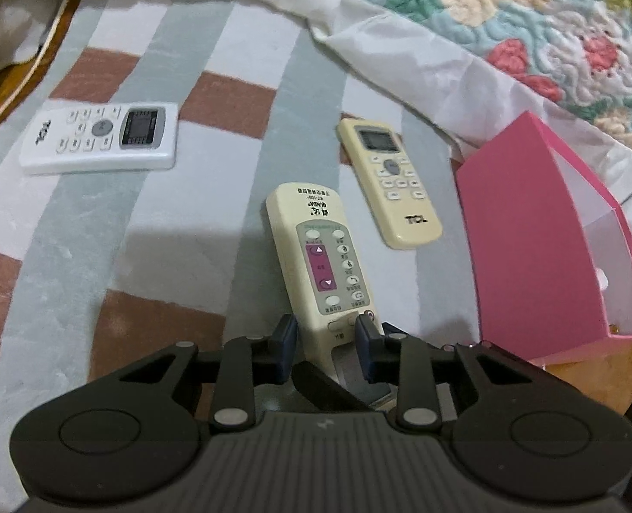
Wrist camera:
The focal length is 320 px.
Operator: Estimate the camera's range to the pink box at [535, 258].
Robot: 200 mm
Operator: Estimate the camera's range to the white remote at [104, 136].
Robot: 170 mm
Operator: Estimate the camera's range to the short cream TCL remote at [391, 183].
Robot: 241 mm
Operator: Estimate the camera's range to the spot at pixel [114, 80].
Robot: 204 mm
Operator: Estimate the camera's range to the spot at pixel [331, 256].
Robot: 173 mm
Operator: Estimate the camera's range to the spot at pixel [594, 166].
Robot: 315 mm
